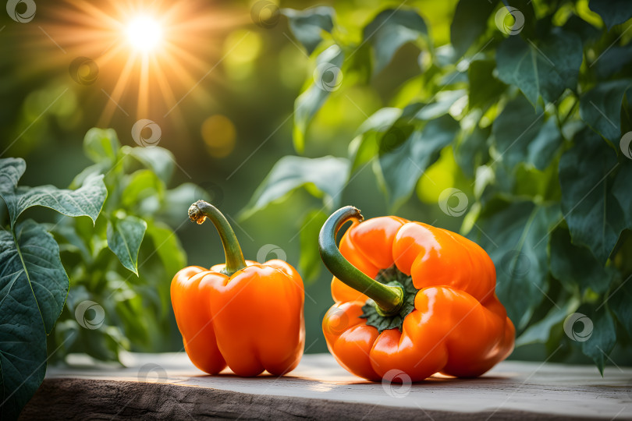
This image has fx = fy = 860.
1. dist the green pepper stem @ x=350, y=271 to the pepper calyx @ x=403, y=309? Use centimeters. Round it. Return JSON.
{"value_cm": 4}
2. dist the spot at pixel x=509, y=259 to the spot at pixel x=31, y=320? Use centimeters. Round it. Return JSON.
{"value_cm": 26}
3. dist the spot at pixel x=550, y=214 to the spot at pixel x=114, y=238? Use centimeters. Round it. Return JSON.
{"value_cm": 24}
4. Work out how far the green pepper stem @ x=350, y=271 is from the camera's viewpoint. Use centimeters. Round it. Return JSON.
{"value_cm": 43}
